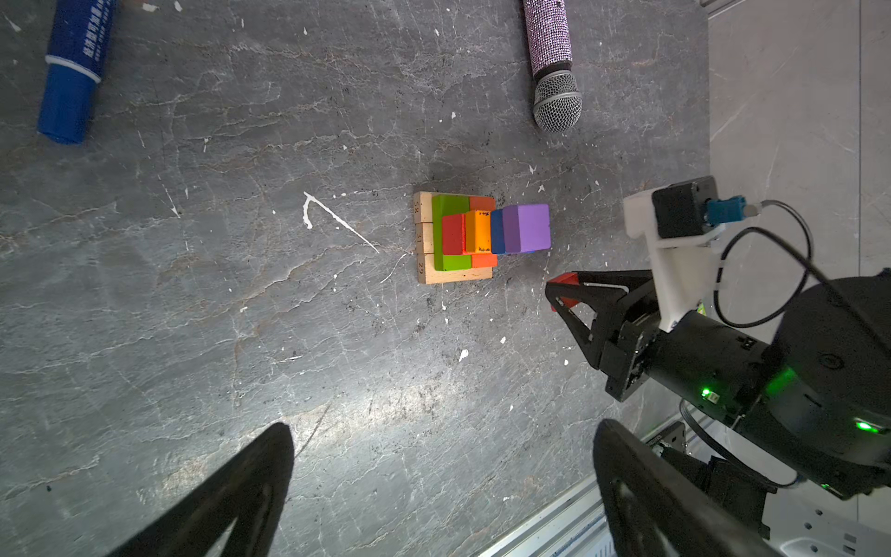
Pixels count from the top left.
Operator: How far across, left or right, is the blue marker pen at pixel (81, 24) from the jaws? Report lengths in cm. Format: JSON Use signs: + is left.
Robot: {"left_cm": 18.3}
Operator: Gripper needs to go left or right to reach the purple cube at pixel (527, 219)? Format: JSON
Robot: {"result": "right"}
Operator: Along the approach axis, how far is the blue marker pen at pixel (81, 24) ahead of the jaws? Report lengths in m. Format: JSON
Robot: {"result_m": 0.133}
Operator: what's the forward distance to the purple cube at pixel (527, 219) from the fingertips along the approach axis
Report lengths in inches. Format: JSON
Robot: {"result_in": 5.4}
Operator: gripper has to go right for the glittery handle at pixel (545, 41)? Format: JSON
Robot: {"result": true}
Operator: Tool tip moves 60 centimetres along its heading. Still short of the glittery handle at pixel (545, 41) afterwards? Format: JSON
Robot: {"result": false}
